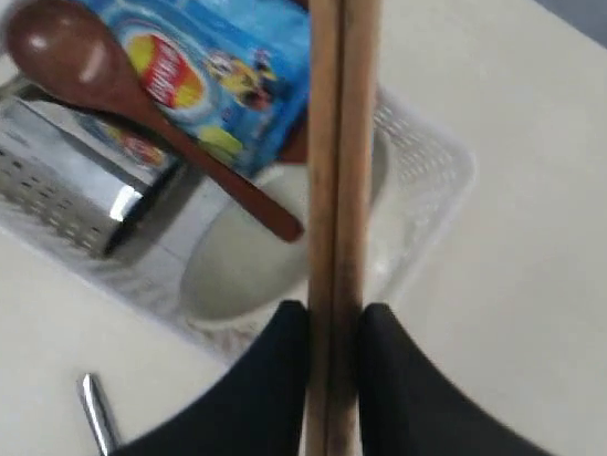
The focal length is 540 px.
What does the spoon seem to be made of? Dark reddish-brown wood.
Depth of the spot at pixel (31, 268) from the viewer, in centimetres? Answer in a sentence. The camera sees the spot at pixel (31, 268) at a depth of 30.1 cm.
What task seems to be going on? The gripper seems to be moving a pair of wooden sticks, like chopsticks, near a basket.
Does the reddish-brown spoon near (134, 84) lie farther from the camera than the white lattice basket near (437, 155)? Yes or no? No.
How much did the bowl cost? I can't tell the bowl's price from the photo.
